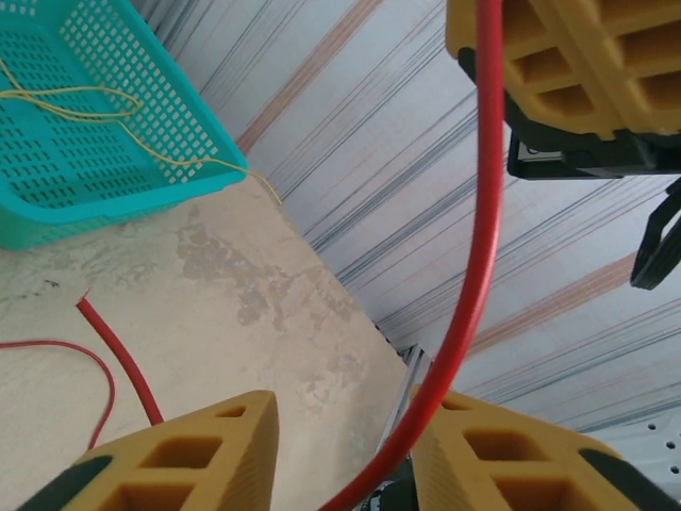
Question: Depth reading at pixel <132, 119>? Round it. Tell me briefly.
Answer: About 51 centimeters.

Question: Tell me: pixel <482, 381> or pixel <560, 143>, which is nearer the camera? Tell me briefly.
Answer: Looks like pixel <560, 143>.

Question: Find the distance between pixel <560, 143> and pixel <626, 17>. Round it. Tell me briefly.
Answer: 4 centimeters

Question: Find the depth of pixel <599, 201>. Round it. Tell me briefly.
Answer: That's 57 centimeters.

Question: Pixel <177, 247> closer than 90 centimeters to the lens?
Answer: yep

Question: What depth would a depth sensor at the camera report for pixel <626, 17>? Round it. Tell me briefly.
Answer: The camera is 6 centimeters from pixel <626, 17>.

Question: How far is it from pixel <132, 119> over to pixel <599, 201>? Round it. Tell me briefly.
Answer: Best guess: 62 centimeters.

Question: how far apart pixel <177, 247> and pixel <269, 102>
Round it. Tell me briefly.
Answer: I get 33 centimeters.

